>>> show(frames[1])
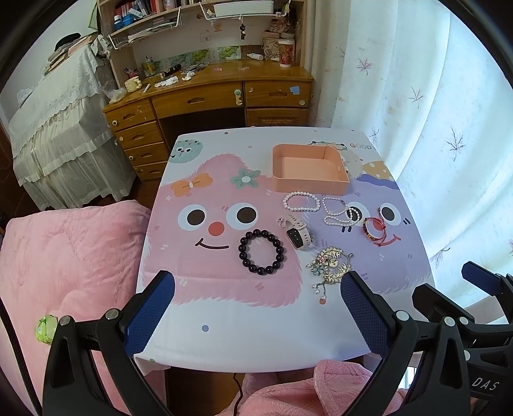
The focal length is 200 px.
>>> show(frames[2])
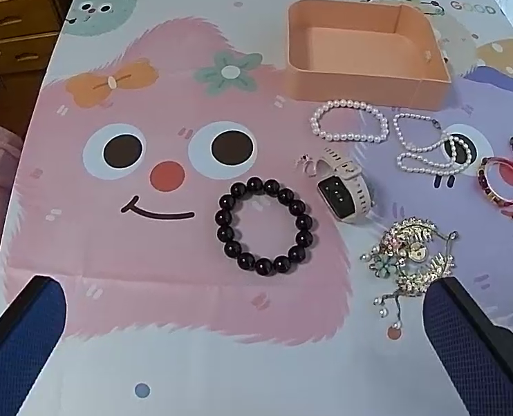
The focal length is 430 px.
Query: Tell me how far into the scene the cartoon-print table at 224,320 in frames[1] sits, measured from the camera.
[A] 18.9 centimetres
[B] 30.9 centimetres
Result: [B]
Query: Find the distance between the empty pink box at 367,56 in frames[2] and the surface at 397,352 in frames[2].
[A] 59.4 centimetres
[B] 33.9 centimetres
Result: [B]
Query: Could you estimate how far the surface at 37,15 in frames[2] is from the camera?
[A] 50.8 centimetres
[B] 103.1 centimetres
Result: [B]
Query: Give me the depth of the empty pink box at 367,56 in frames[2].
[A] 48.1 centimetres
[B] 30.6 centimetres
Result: [A]
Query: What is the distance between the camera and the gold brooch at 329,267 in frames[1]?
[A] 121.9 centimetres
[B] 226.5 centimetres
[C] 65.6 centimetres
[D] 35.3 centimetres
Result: [D]
